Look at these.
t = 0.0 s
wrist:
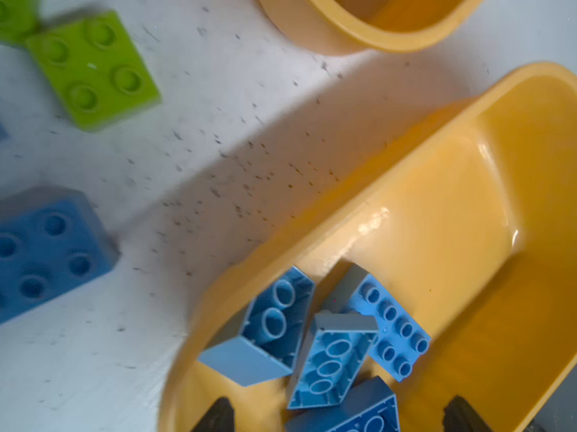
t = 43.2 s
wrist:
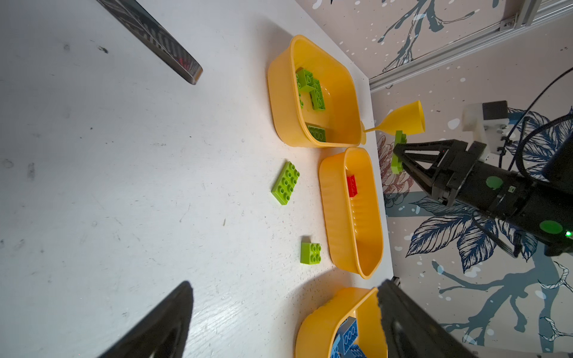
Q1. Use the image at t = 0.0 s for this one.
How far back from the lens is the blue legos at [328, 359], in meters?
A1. The depth is 0.168 m.

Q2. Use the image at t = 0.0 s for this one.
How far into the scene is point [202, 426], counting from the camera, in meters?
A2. I'd say 0.084 m.

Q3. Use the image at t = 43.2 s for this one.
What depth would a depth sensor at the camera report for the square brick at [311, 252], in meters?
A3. Somewhere near 0.338 m.

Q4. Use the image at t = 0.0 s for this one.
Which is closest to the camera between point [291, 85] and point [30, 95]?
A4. Point [30, 95], I think.

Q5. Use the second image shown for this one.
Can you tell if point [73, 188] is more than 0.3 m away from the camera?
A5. No

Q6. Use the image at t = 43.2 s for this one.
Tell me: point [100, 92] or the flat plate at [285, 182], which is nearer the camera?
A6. Point [100, 92] is the nearer one.

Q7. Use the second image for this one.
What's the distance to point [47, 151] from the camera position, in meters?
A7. 0.146 m, roughly.

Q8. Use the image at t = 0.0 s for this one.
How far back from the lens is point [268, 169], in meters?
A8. Close to 0.180 m.

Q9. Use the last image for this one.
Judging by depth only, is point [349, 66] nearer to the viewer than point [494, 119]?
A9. No

